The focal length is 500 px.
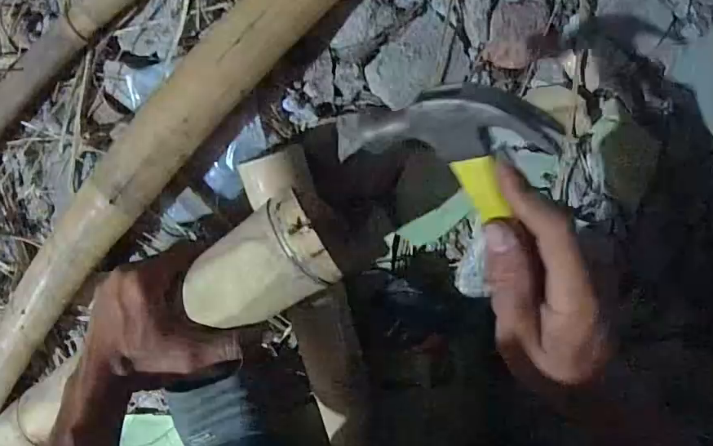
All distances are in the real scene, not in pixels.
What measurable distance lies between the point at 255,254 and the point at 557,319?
0.19m

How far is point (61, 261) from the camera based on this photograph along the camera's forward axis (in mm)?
384

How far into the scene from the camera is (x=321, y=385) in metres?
0.46

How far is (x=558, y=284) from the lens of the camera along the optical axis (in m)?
0.24

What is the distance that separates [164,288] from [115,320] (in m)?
0.04

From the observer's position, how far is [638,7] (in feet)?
1.19

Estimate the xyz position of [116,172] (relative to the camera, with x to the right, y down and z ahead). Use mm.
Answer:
(-185, -45, 360)

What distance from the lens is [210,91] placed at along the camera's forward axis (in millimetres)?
347

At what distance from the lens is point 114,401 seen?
0.32 m

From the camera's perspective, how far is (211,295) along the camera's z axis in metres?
0.34

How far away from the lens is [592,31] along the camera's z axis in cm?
38.0

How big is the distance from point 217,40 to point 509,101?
218 millimetres

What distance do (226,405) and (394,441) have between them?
18.5cm

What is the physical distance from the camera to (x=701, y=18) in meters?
0.37

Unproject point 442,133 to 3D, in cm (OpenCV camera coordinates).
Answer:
(4.2, -4.4, 23.9)

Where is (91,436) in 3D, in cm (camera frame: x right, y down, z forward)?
(-18.5, 14.5, 29.2)

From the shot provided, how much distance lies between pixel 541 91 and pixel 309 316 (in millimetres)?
284
